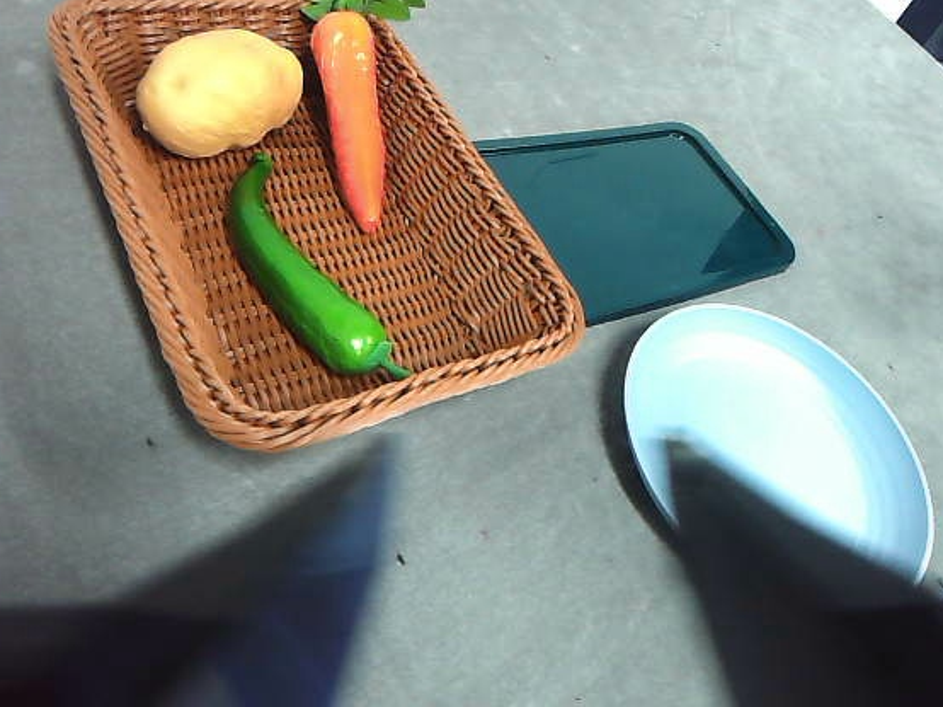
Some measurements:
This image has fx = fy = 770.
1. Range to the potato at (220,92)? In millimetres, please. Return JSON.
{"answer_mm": 418}
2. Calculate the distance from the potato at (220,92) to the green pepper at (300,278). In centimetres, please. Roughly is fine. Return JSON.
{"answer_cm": 12}
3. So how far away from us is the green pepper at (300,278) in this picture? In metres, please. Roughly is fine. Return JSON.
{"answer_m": 0.38}
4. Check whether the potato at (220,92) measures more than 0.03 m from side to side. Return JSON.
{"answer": true}
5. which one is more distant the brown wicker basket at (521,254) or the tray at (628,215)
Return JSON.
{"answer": "tray"}
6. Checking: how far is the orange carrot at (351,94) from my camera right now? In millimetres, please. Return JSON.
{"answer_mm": 466}
